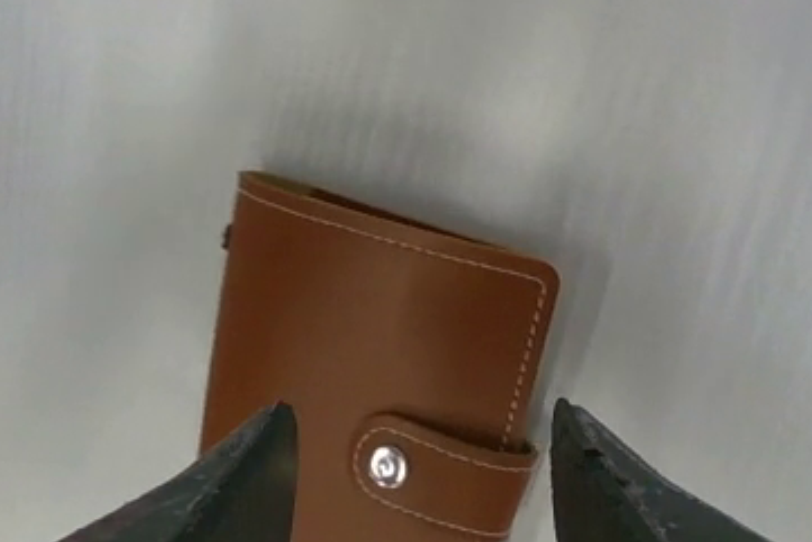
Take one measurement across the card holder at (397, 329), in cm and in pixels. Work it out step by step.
Real span: about 7.9 cm
Edge pixels: (209, 376), (526, 478)
Apparent span = sqrt((526 - 209)^2 + (478 - 376)^2) = 333 px
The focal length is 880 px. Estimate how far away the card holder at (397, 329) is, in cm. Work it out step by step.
Depth = focal length * real span / apparent span = 880 * 7.9 / 333 = 20.9 cm
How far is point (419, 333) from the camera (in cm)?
18.9
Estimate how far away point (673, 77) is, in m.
0.18
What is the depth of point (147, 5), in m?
0.21
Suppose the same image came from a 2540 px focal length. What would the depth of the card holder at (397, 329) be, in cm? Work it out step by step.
Depth = focal length * real span / apparent span = 2540 * 7.9 / 333 = 60.3 cm
